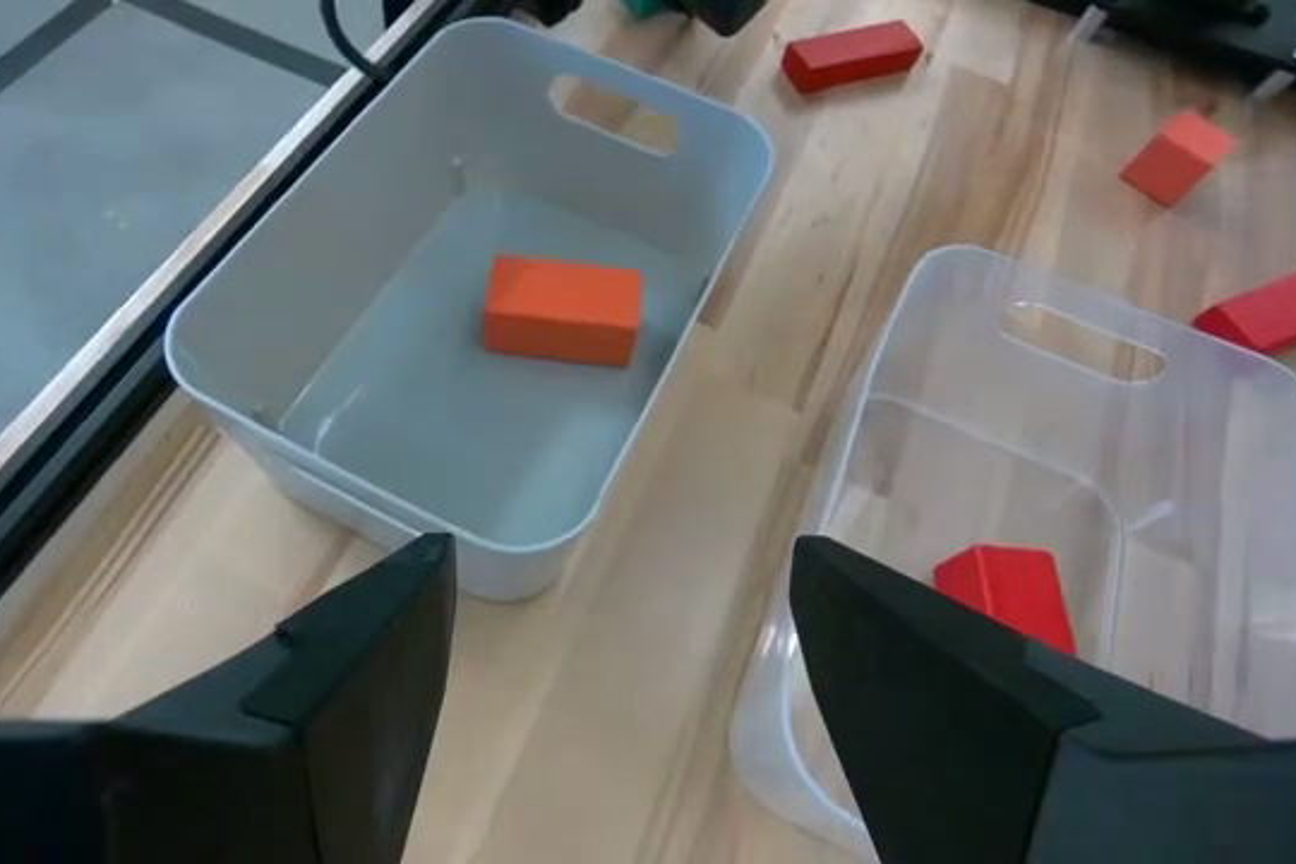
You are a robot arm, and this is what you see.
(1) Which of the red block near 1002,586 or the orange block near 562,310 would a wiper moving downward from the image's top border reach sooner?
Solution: The orange block.
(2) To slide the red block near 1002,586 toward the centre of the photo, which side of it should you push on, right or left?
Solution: Right.
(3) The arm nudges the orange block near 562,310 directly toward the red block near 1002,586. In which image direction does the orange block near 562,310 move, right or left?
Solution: Right.
